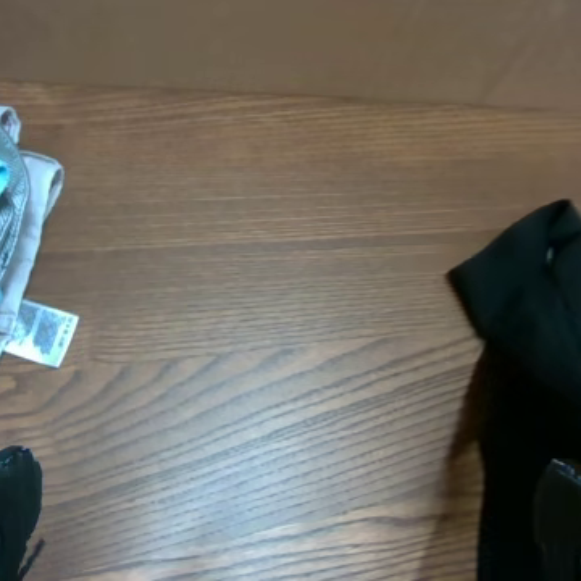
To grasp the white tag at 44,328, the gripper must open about 37 millimetres.
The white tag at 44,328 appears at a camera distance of 345 millimetres.
